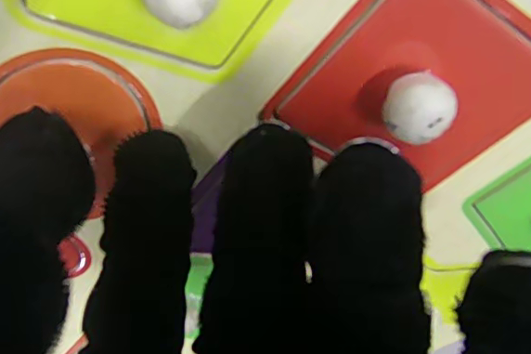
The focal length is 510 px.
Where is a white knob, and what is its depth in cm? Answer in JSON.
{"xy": [422, 98], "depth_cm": 9.8}
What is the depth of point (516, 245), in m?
0.142
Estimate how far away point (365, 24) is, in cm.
9.7
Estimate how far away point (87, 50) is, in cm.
10.4
